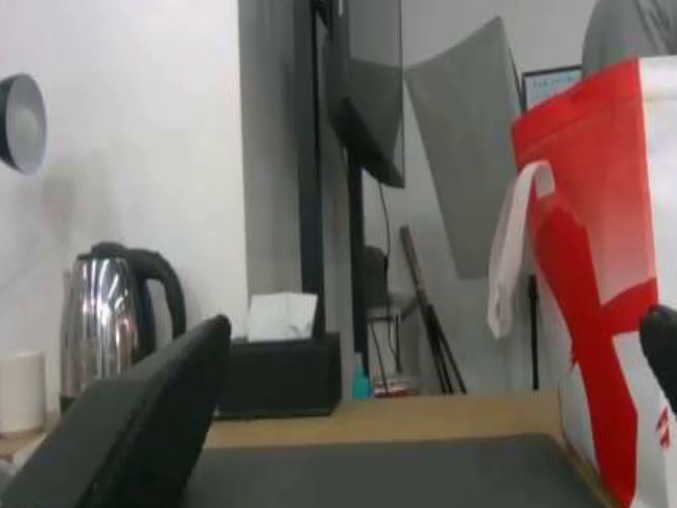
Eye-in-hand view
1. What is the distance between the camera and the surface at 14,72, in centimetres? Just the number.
109.3
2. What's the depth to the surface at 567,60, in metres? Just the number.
2.759
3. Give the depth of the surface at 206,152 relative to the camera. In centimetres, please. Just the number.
100.0
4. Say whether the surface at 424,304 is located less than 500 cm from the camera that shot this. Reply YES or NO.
YES
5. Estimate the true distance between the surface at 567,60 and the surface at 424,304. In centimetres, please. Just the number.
131.8
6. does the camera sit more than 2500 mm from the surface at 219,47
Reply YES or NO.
NO
